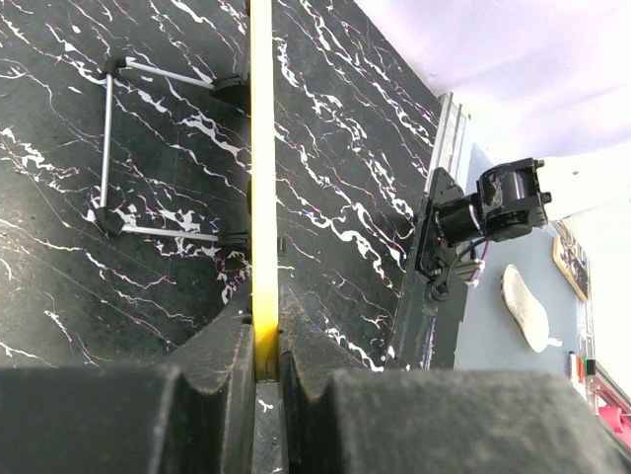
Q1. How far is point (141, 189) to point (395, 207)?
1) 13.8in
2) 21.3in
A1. 1

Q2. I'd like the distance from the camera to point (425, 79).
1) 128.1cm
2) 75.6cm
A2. 2

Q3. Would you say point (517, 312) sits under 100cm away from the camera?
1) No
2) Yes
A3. 2

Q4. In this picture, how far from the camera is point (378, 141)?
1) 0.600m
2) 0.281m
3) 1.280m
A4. 1

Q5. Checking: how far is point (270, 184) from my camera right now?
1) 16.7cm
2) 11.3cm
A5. 2

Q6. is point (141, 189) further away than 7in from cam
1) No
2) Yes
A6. 2

